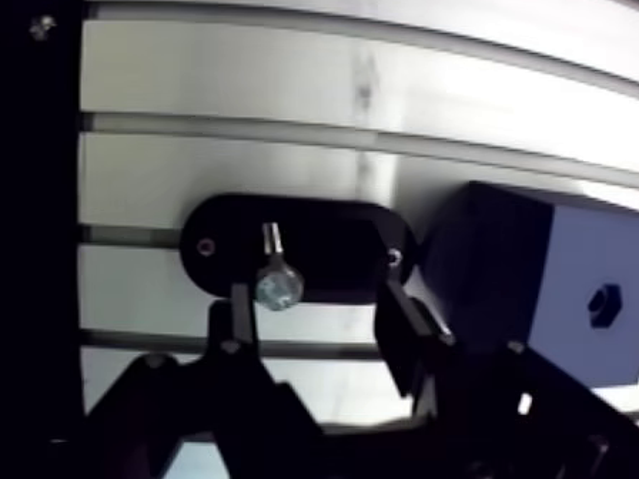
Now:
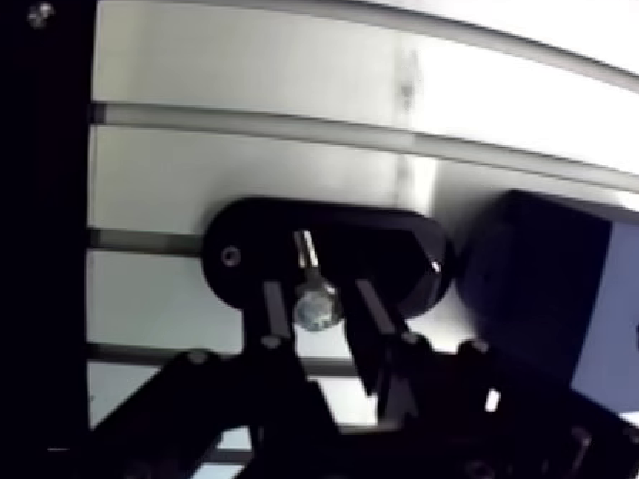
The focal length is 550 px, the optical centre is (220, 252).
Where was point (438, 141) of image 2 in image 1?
[400, 138]
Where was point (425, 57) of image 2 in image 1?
[382, 62]
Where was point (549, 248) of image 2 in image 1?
[502, 234]
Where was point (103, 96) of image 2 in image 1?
[90, 106]
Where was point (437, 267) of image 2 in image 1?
[398, 254]
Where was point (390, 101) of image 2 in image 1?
[349, 103]
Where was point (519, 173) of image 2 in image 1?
[479, 165]
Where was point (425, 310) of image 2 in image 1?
hidden
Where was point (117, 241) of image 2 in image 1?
[106, 236]
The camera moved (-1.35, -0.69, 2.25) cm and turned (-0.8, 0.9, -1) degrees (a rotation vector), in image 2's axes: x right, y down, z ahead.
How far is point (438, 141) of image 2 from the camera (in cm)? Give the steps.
Same point in image 1: (400, 138)
Lens distortion: too large to triangulate
Depth by eye ≈ 21.4 cm
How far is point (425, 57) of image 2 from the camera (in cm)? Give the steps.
Same point in image 1: (382, 62)
Lens distortion: too large to triangulate
Depth by eye ≈ 19.9 cm
